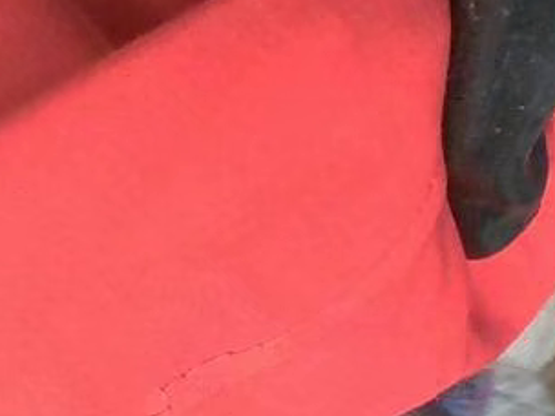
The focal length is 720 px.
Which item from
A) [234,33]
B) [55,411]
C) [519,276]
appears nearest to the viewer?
[234,33]

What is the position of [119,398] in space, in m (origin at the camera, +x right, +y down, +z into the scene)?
(-0.016, 0.020, 0.076)

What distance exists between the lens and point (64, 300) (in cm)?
6.7

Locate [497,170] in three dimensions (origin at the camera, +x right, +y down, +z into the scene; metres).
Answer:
(0.021, -0.004, 0.069)

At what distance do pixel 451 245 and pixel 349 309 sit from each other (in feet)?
0.047

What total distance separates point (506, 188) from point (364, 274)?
0.018 metres

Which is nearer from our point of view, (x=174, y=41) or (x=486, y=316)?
(x=174, y=41)

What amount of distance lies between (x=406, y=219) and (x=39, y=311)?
0.035 m

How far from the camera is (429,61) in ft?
0.192

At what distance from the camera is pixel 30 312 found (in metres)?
0.068

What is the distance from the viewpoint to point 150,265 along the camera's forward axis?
65 millimetres

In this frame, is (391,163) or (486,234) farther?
(486,234)

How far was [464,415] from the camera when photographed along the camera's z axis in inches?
31.30

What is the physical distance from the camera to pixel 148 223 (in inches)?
2.44

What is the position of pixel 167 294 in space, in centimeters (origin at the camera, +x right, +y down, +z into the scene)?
(-1.0, 0.8, 6.7)

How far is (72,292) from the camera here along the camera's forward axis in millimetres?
66

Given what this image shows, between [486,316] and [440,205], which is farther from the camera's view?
[486,316]

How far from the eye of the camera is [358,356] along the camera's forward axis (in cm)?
7.9

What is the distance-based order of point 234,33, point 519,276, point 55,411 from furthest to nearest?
point 519,276 → point 55,411 → point 234,33

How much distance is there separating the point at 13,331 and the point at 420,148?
4.1 centimetres

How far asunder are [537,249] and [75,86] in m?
0.073

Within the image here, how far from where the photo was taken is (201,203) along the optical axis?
0.202 feet
